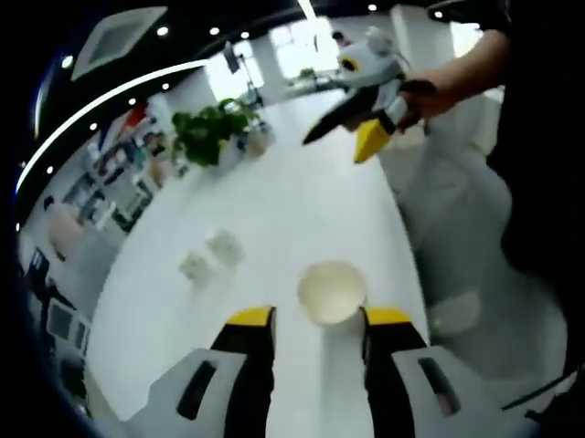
Pixel (x=180, y=128) nearer to the lens than pixel (x=206, y=249)?
No
Does pixel (x=328, y=97) lie farther from the camera than pixel (x=333, y=373)?
Yes
Is pixel (x=154, y=298) out past 8 inches from the camera?
Yes
